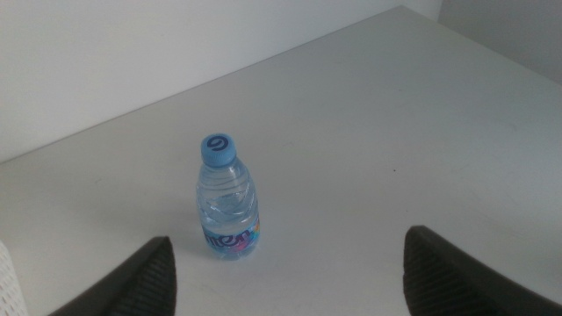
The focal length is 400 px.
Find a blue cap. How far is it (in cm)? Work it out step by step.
Pixel: (217, 144)
Edge pixels: (201, 150), (235, 150)
Apparent span = 235 - 201 = 34 px
Actual span ≈ 3.2 cm
Distance = focal length · actual span / apparent span = 400 · 3.2 / 34 = 37.6 cm
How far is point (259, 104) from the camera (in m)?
0.691
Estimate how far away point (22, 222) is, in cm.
52.1
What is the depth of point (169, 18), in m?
0.600
